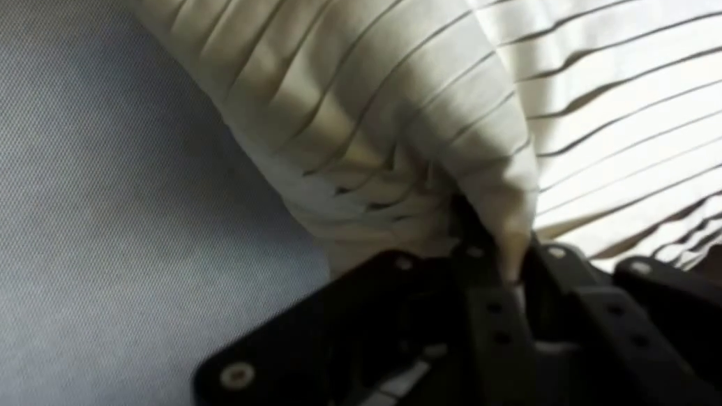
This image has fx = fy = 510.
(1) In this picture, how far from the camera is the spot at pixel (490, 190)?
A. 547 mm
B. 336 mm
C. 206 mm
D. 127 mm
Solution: D.
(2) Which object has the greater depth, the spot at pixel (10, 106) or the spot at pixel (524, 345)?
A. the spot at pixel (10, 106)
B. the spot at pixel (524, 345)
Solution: A.
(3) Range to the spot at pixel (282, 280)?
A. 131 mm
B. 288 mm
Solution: B.
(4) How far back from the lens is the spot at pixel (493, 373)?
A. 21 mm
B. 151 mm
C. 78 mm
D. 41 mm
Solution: C.
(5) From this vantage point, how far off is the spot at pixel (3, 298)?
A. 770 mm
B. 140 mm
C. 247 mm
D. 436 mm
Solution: C.
